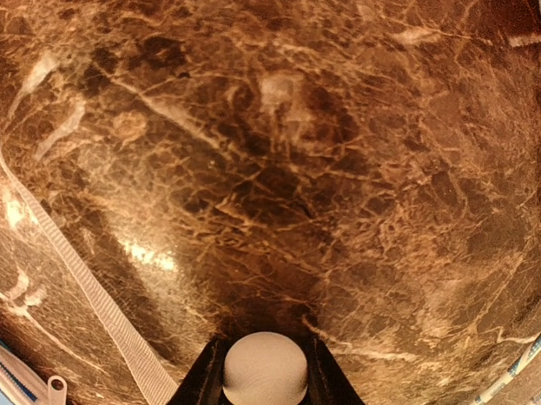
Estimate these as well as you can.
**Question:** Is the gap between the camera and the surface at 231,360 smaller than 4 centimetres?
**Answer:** no

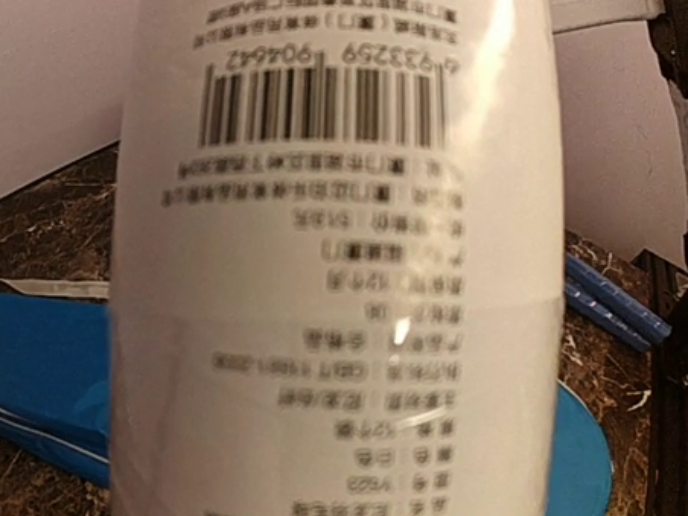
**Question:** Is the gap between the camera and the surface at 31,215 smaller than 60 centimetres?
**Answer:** yes

